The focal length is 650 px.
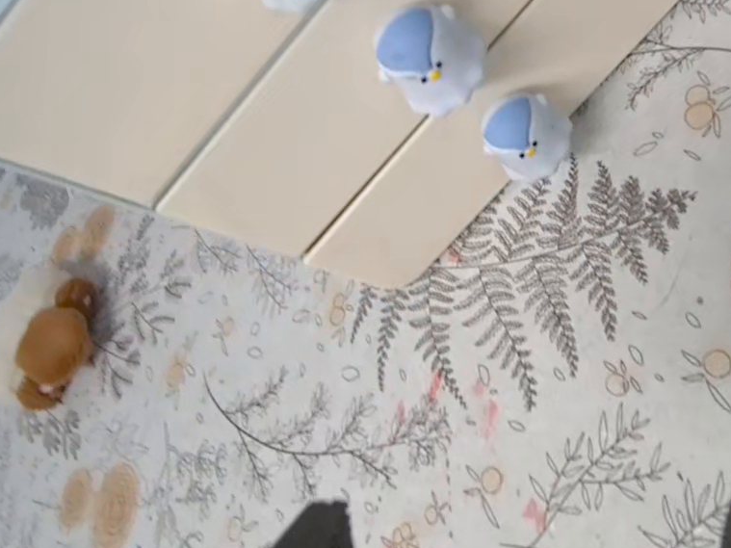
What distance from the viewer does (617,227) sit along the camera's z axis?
218mm

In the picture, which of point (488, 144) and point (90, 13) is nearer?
point (90, 13)

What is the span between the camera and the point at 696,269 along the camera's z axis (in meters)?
0.19

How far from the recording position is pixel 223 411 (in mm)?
353

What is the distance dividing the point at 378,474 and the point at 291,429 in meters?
0.06

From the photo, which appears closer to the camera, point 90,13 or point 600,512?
point 90,13

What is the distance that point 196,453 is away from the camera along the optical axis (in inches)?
14.11

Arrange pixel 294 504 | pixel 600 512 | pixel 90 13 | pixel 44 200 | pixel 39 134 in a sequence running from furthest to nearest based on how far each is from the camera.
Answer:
pixel 44 200, pixel 294 504, pixel 600 512, pixel 39 134, pixel 90 13

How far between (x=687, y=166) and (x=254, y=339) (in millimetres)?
225

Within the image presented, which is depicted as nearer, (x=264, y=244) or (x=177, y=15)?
(x=177, y=15)

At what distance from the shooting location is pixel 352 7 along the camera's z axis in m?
0.18

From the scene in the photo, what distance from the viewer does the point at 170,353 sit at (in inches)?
15.69

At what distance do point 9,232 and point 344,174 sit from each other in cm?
46.6

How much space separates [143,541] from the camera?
0.37 meters

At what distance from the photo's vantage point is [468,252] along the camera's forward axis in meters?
0.27

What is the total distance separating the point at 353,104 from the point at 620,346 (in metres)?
0.11

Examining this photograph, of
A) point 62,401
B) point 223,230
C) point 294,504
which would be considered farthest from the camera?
point 62,401

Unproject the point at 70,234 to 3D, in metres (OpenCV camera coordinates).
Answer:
(-0.197, -0.032, 0.526)

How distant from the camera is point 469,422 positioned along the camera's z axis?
24.7 cm

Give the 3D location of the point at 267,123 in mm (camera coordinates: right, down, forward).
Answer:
(-27, -42, 200)

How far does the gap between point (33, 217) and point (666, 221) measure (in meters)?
0.51

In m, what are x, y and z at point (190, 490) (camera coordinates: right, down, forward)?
(-0.075, 0.091, 0.355)

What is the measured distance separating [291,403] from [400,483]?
7.4cm
